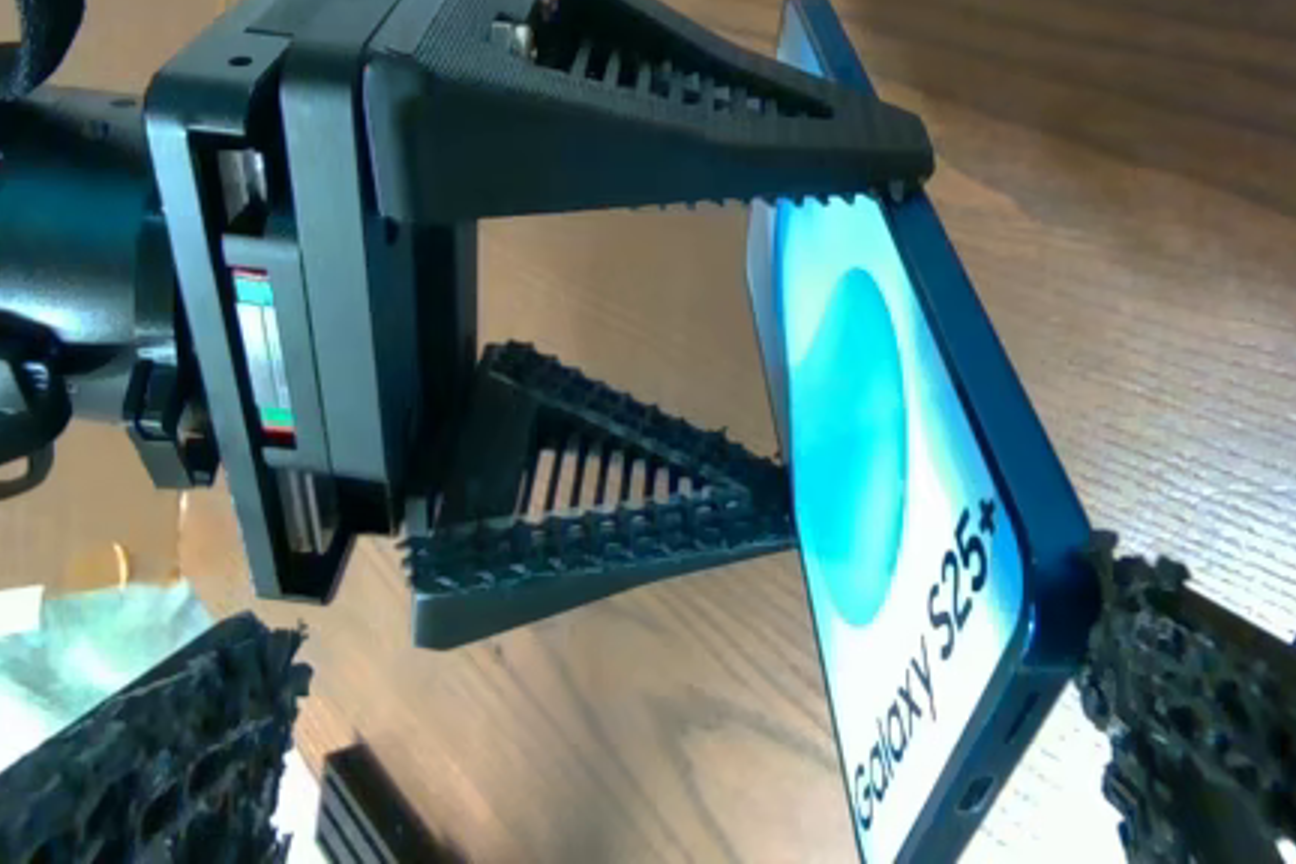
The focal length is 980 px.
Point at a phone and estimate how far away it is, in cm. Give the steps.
Pixel: (934, 499)
Edge pixels: (878, 200), (993, 798)
Span in the image = sqrt((993 - 878)^2 + (798 - 200)^2) = 609 px
True span ≈ 7.8 cm
Distance from the camera = focal length * true span / span in the image = 980 * 7.8 / 609 = 12.6 cm
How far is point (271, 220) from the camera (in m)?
0.12
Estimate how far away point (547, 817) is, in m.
0.43
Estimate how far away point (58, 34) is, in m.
0.14
